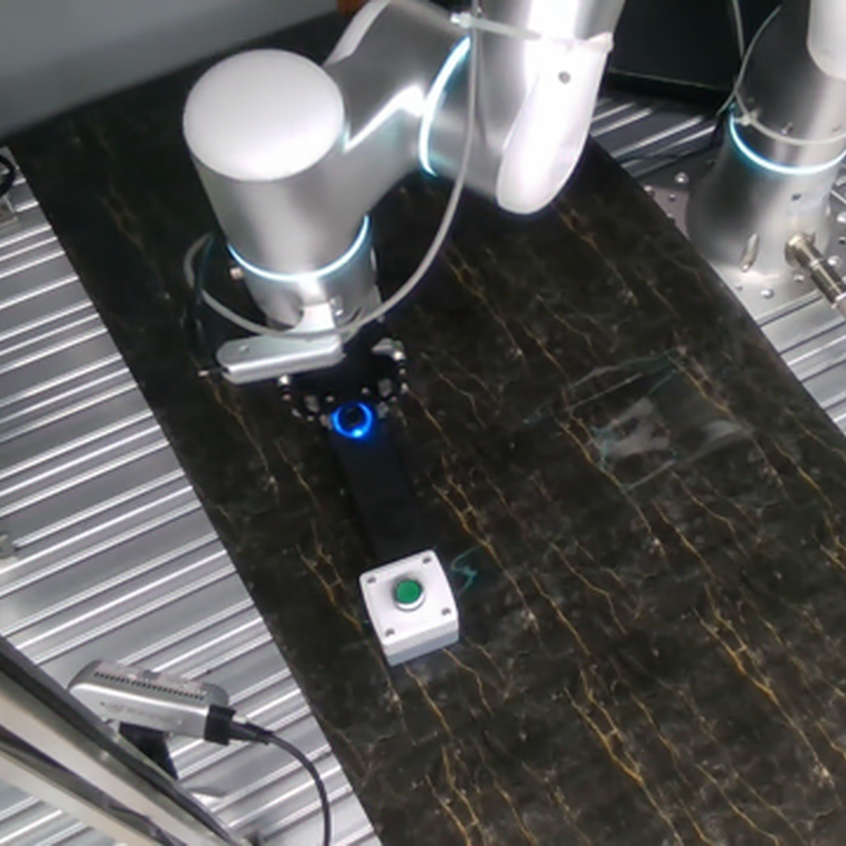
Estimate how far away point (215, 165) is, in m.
0.641
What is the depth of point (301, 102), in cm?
61.8
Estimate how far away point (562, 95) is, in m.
0.678
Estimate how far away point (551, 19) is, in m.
0.658
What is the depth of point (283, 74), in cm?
62.0
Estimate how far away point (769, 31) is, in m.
0.989
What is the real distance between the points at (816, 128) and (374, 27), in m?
0.501
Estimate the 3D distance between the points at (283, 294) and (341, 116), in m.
0.160
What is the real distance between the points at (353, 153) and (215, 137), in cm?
9.2
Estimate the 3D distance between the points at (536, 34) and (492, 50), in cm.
3.1
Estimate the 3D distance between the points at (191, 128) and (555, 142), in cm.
22.3
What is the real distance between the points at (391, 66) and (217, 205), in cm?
14.1
